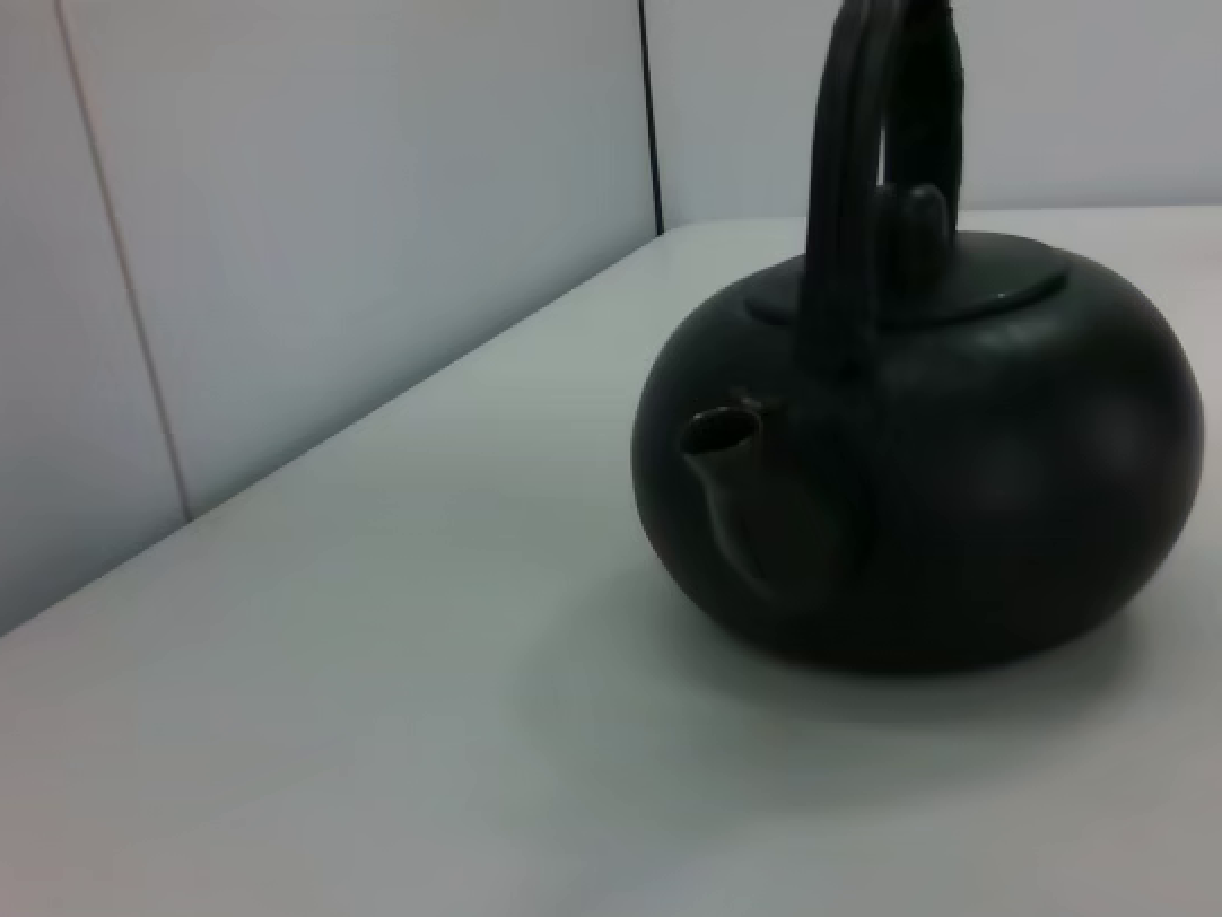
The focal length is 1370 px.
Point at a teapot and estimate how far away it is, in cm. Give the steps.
Location: (952, 484)
Edge pixels: (754, 274), (1193, 503)
Span in the image = sqrt((1193 - 754)^2 + (503 - 274)^2) = 495 px
Actual span: about 11.5 cm
Depth = focal length * actual span / span in the image = 1370 * 11.5 / 495 = 31.8 cm
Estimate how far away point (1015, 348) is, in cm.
29.9
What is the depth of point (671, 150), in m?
0.803
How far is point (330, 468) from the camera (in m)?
0.538
